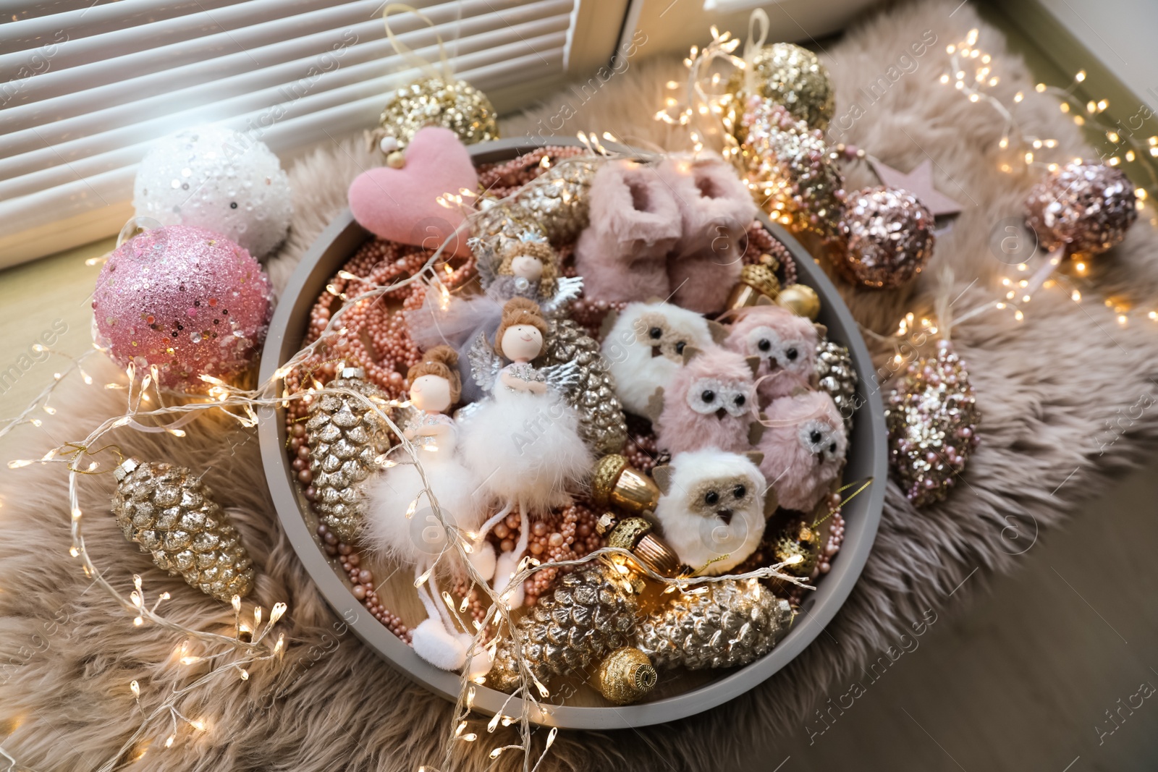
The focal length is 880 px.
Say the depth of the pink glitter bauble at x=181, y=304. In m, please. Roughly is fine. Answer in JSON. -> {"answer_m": 0.46}
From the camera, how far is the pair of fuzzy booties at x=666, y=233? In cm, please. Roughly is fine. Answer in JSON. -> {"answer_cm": 50}
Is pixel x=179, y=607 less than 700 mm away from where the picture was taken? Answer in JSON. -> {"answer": true}
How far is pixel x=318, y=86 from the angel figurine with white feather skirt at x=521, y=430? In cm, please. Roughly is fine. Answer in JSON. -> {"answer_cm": 31}
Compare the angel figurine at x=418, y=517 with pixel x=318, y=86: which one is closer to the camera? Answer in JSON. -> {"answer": "angel figurine at x=418, y=517"}
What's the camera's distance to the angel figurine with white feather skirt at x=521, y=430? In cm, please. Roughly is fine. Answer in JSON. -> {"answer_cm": 46}
